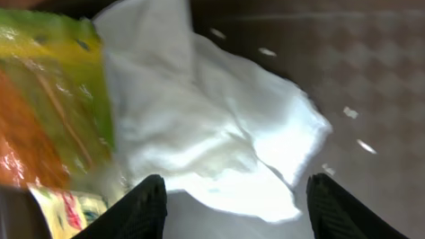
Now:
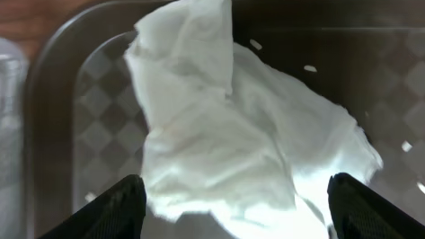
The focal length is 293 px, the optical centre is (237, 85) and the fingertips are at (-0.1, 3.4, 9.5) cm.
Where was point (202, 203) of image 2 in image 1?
[176, 181]
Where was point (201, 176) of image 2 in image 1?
[175, 159]
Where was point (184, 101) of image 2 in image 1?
[152, 90]
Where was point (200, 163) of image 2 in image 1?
[172, 146]
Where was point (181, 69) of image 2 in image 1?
[146, 60]
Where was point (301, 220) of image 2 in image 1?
[266, 185]
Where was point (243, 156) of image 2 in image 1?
[211, 136]
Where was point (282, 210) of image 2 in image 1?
[249, 178]
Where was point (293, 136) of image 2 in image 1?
[254, 111]
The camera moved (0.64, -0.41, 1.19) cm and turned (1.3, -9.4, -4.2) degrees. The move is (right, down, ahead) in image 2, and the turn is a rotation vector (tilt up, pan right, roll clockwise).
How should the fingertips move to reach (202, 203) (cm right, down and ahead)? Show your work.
Same point in image 1: (176, 181)
Lens distortion: small
With the camera's turn undone = (176, 181) rotated by (-1.3, 9.4, 4.2) degrees = (218, 183)
Shift in y = 183 - 203 = -20 px
Pixels from centre = 183 - 85 = 98 px
Depth = (focal length * move down - pixels from centre * move ahead) / shift = (293 * (-0.41) - 98 * 1.19) / (-20) = (-120.13 - 116.62) / (-20) = -236.75 / (-20) = 11.8 cm
Right of the camera = (x - centre x) * depth / focal length = (202 - 237) * 11.8 / 293 = -1.4 cm
Down from the camera = (y - centre y) * depth / focal length = (203 - 85) * 11.8 / 293 = 4.8 cm
Offset = (right, down, depth) - fingertips = (-1.4, 4.8, 11.8) - (-0.1, 3.4, 9.5) = (-1.3, 1.4, 2.3) cm
Between the fingers? no
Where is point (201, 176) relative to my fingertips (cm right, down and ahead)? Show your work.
Same point in image 1: (175, 159)
Lens distortion: small
With the camera's turn undone = (175, 159) rotated by (-1.3, 9.4, 4.2) degrees = (218, 161)
Shift in x = 218 - 201 = 17 px
Pixels from centre = 218 - 237 = -19 px
Depth = (focal length * move right - pixels from centre * move ahead) / shift = (293 * 0.64 - (-19) * 1.19) / 17 = (187.52 - (-22.61)) / 17 = 210.13 / 17 = 12.4 cm
Right of the camera = (x - centre x) * depth / focal length = (201 - 237) * 12.4 / 293 = -1.5 cm
Down from the camera = (y - centre y) * depth / focal length = (176 - 85) * 12.4 / 293 = 3.9 cm
Offset = (right, down, depth) - fingertips = (-1.5, 3.9, 12.4) - (-0.1, 3.4, 9.5) = (-1.4, 0.5, 2.9) cm
Between the fingers? no
